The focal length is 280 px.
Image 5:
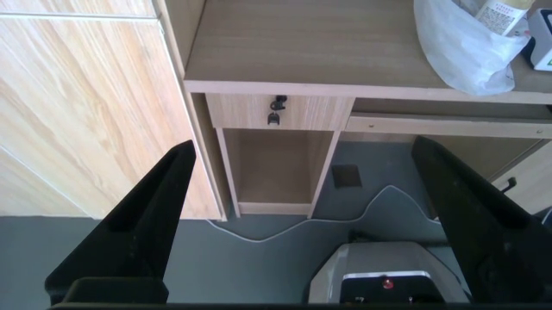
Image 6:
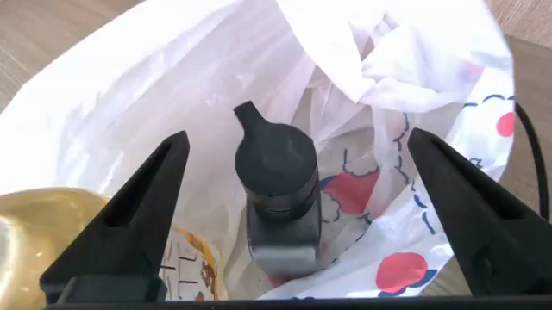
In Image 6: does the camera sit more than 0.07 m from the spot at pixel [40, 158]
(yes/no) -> yes
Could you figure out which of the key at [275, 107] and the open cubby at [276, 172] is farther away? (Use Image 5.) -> the open cubby
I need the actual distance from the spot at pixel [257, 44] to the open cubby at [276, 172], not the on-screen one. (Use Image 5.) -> 0.590 m
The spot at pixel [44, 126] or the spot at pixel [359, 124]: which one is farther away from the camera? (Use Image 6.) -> the spot at pixel [359, 124]
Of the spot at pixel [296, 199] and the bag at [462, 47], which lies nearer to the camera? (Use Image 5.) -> the bag at [462, 47]
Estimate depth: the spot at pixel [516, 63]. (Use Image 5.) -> 0.567 m
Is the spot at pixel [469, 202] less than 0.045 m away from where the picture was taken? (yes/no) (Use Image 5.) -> no
